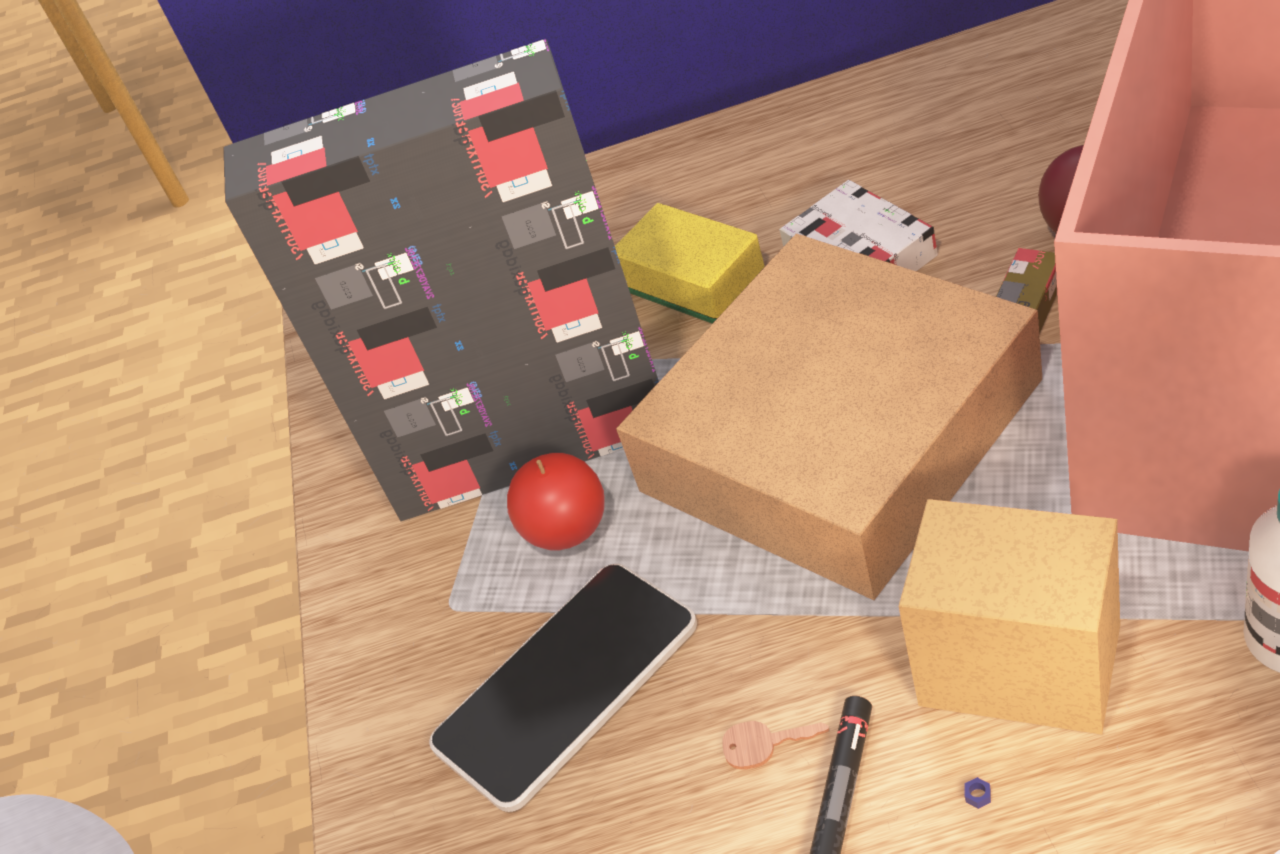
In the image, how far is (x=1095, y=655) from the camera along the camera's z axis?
761 mm

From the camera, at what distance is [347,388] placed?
948 millimetres

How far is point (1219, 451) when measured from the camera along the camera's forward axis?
81.6 centimetres

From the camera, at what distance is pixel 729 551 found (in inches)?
37.56

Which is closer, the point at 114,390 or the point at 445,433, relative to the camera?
the point at 445,433

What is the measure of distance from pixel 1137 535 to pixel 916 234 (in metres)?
0.279

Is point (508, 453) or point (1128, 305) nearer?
point (1128, 305)

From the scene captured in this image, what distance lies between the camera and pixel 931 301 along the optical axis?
970 mm

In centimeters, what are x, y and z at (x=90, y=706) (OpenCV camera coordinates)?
(-63.4, 32.3, 180.2)

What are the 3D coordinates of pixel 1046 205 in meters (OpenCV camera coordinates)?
(0.270, -0.147, 1.037)

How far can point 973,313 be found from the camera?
3.130ft

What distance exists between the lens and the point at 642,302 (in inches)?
44.49

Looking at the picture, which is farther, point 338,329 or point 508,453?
point 508,453

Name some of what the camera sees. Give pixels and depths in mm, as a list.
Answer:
- box (834, 409): 928 mm
- nut (974, 786): 808 mm

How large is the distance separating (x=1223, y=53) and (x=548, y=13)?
20.39 inches

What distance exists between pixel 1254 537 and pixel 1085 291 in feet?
0.488

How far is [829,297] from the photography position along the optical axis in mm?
994

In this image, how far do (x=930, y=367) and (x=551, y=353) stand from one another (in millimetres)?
230
